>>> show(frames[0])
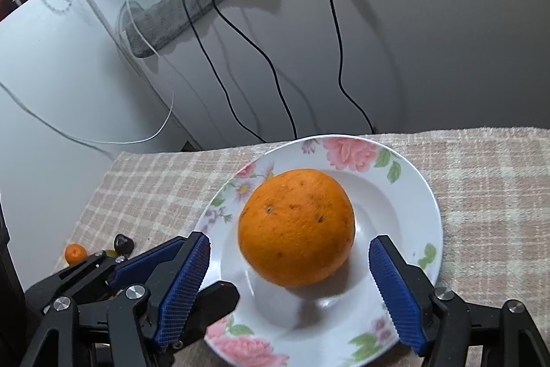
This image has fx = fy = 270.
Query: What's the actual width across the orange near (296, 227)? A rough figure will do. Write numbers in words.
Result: seven centimetres
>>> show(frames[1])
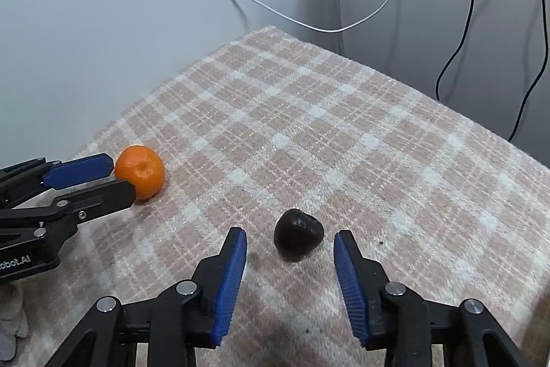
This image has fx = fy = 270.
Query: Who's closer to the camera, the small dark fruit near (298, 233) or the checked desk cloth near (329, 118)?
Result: the small dark fruit
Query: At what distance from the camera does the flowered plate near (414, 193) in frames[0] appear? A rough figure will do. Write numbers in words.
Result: sixteen centimetres
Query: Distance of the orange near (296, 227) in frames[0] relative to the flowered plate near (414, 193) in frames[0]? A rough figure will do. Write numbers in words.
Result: eight centimetres
